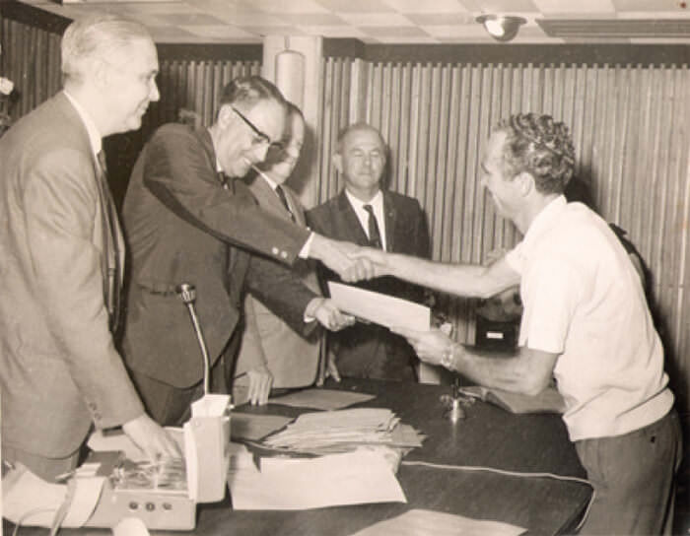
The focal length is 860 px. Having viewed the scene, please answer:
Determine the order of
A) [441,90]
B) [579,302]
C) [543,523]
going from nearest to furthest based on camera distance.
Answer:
[543,523] → [579,302] → [441,90]

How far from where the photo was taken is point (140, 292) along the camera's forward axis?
2723mm

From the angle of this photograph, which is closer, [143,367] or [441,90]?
[143,367]

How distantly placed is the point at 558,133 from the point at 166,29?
4.09 metres

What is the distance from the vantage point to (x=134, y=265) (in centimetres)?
275

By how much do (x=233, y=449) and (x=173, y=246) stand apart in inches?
30.4

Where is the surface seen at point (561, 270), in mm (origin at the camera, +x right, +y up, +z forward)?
(555, -6, 2205)

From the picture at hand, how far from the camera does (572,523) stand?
194cm

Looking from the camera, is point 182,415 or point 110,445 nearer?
point 110,445

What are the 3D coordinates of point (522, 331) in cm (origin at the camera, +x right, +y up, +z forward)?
(47, -17, 229)

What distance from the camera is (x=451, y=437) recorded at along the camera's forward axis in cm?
254

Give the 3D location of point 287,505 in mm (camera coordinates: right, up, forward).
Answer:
(-125, -517, 1869)

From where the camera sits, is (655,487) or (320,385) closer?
(655,487)

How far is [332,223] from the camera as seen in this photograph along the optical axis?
4.86m

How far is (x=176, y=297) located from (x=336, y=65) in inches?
150

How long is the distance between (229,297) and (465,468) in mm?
1052

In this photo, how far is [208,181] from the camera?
2.81m

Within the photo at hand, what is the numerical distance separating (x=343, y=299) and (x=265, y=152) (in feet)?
1.97

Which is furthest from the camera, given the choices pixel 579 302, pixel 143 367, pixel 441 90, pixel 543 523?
pixel 441 90

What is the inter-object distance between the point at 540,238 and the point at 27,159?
1369 millimetres

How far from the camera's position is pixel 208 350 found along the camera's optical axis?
9.14 ft

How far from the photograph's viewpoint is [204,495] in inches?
68.8

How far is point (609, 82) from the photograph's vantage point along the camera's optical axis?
607 centimetres
